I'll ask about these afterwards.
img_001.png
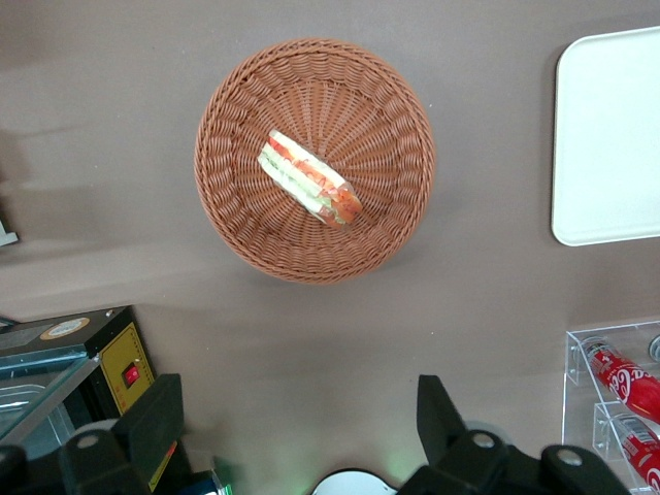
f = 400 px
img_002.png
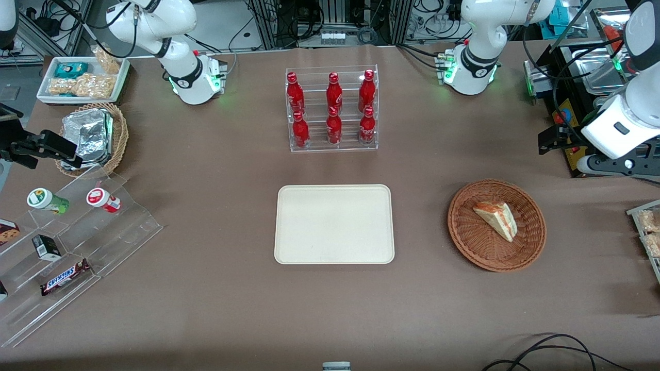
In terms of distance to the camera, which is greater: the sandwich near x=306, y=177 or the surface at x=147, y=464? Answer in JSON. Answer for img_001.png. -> {"estimate": "sandwich near x=306, y=177"}
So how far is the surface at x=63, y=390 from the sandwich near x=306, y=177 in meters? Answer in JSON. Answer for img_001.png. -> {"estimate_m": 0.357}
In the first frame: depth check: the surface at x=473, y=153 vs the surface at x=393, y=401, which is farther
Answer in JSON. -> {"estimate": "surface at x=393, y=401"}
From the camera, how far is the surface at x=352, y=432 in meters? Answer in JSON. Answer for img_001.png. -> {"estimate_m": 0.671}
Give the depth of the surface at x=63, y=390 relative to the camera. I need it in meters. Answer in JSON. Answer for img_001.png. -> {"estimate_m": 0.438}
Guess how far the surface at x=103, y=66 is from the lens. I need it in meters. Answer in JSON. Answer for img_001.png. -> {"estimate_m": 0.510}
